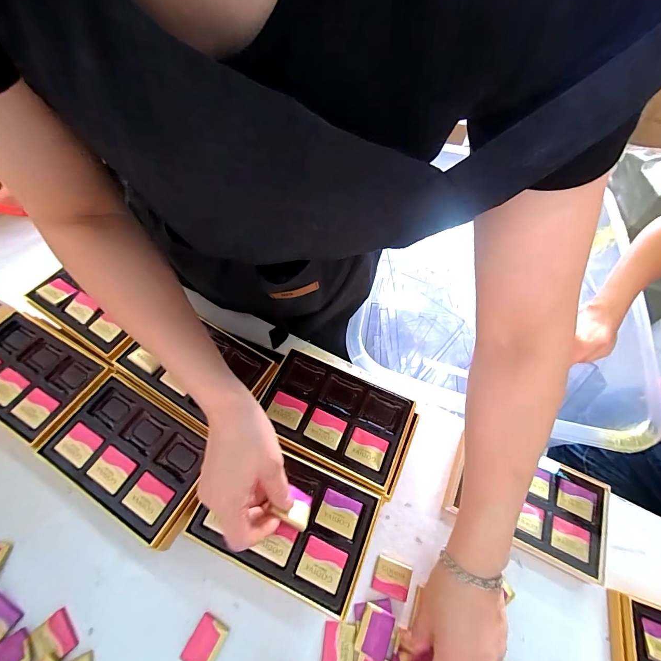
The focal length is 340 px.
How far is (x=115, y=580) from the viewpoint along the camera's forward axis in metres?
0.405

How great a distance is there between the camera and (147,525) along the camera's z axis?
342 mm

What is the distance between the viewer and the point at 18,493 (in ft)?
1.467

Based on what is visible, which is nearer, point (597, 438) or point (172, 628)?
point (172, 628)

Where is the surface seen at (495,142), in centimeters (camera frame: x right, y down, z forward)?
(7.6, -8.7, 14.8)

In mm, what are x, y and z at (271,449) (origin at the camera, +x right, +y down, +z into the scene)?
(-49, 100, 298)

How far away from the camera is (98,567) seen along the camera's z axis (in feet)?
1.349

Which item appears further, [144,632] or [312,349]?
[312,349]

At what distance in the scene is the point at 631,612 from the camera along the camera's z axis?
13.97 inches

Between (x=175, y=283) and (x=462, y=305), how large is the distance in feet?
1.866

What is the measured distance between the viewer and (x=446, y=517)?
420mm

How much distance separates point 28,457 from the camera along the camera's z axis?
0.475 metres

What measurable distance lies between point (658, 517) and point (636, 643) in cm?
15.1

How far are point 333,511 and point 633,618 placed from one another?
330 mm

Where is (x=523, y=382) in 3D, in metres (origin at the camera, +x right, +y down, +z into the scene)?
(0.156, 0.041, 0.268)

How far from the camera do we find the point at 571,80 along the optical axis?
0.127 m

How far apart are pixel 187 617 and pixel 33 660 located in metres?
0.143

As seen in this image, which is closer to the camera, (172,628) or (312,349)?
(172,628)

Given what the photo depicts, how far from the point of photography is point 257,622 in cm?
38.0

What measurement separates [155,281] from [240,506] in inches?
7.99

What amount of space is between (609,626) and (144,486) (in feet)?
1.685
